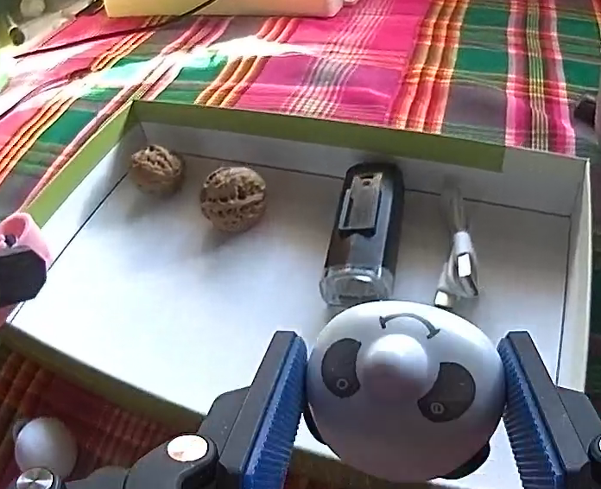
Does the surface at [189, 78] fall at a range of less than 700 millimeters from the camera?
Yep.

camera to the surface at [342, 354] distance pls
Approximately 110 millimeters.

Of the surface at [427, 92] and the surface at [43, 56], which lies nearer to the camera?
The surface at [427, 92].

